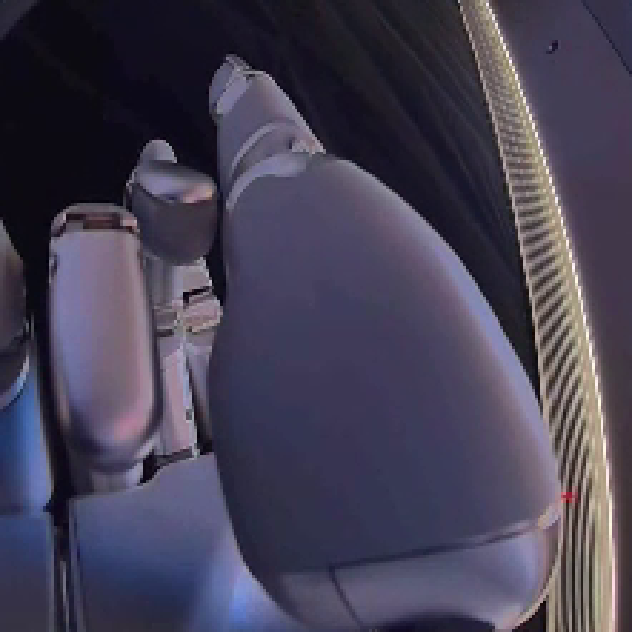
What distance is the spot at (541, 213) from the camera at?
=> About 5 ft
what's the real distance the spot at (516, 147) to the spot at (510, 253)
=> About 2 ft
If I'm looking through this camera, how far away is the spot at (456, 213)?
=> About 4 ft
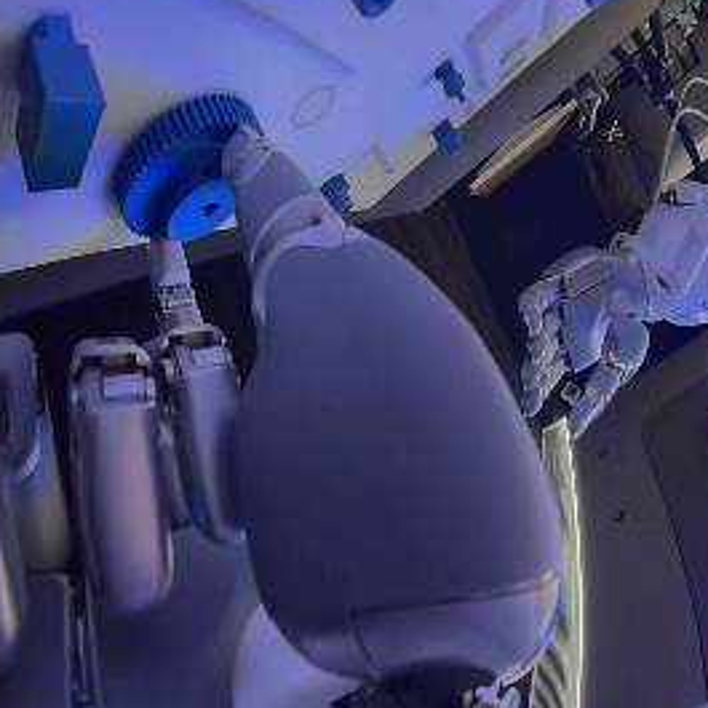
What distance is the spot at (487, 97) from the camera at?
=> About 1 ft
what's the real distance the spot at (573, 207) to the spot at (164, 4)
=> About 9 ft
